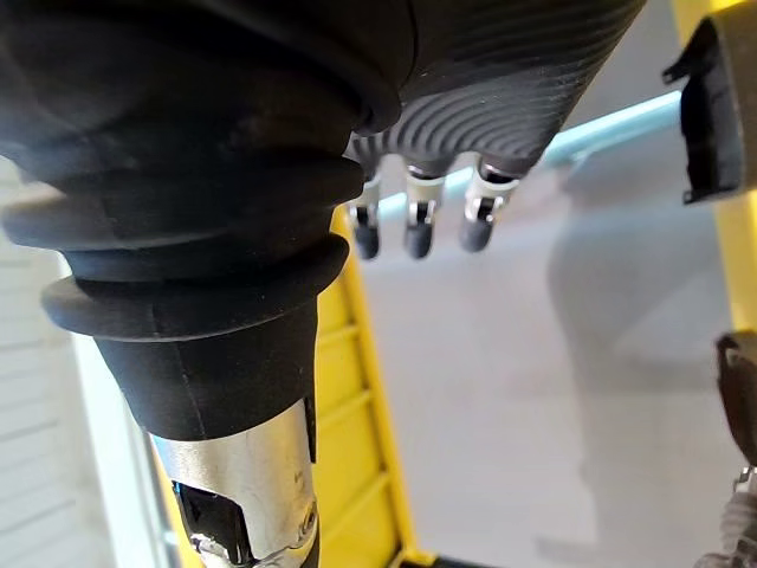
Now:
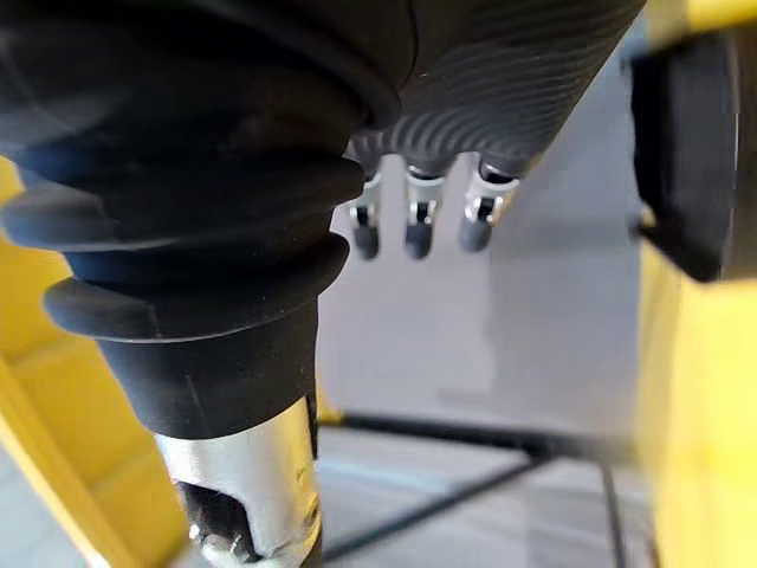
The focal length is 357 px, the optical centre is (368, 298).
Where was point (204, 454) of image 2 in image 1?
moved
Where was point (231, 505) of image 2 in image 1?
on the gripper
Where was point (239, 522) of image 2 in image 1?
on the gripper
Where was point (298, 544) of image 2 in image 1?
on the gripper
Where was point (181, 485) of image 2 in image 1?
on the gripper
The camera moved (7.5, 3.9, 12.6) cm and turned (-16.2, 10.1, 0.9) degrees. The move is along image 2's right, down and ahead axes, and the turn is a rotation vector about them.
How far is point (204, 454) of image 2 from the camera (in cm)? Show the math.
Match in image 1: it moved, so can't triangulate
Estimated depth ≈ 8.0 cm
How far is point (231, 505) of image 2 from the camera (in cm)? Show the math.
Match in image 1: it moves with the camera, so can't triangulate
Estimated depth ≈ 8.5 cm
